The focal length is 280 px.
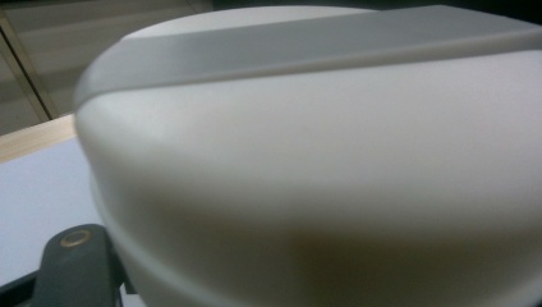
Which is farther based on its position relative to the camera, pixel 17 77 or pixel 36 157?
pixel 17 77

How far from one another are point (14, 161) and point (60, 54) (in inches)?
46.20

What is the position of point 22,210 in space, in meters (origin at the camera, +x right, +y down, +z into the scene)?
(-0.154, 0.035, 0.171)

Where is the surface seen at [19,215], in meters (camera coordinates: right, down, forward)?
(-0.153, 0.038, 0.168)

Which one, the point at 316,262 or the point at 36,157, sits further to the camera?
the point at 36,157

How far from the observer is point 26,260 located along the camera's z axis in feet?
0.469

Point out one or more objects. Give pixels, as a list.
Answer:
- lid [307, 159]

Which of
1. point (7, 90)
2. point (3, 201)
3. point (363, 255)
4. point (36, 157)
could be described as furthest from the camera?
point (7, 90)

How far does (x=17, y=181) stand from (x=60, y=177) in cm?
2.8

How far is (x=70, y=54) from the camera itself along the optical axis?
1.128 m

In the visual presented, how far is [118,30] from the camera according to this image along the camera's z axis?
47.98 inches

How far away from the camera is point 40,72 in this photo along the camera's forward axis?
107.2 cm

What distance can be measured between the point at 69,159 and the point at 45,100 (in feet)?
3.941

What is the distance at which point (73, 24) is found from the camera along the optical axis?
1.099 m

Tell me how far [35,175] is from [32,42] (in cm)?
117.7

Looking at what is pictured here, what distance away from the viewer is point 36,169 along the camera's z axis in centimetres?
20.2

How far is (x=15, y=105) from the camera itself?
3.436 feet

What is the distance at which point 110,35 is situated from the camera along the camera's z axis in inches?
47.52
